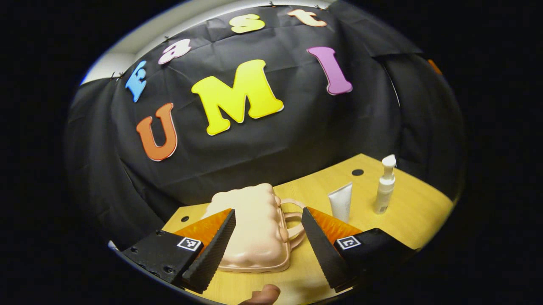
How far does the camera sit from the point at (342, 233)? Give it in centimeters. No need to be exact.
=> 8 centimeters
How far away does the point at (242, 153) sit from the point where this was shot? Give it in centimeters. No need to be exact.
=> 55 centimeters
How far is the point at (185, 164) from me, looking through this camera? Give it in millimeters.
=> 541 millimeters
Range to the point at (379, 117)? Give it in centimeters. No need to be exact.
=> 51 centimeters
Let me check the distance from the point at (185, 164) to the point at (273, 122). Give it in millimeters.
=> 460 millimeters
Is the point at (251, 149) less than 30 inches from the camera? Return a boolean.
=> true
